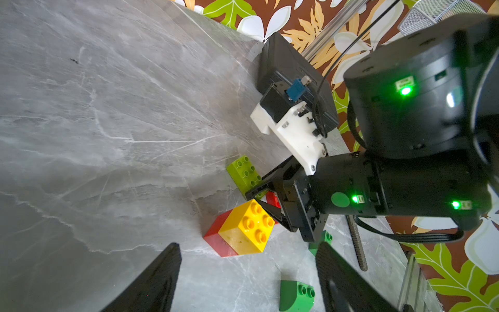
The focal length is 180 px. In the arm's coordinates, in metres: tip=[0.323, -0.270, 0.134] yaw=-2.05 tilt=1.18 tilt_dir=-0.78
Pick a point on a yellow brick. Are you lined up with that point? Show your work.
Yellow brick: pixel (245, 231)
Where the gripper would land, going straight down: (179, 268)
Error right in the image ≈ 0.028 m
Error up in the image ≈ 0.022 m
Image right, in the arm's axes = (cos(yaw), sin(yaw)) = (cos(-2.05), sin(-2.05)) = (-0.461, -0.887)
Image up, in the arm's axes = (-sin(yaw), cos(yaw)) = (0.887, -0.461)
Move = error right × image right + error up × image up = 0.028 × (-0.461, -0.887) + 0.022 × (0.887, -0.461) = (0.007, -0.035) m
Goal = tip + move = (0.323, -0.270) + (0.007, -0.035) = (0.330, -0.305) m
Length of the move = √(0.007² + (-0.035)²) = 0.036 m
Lined up (within 0.02 m)? 0.036 ≥ 0.02, so no
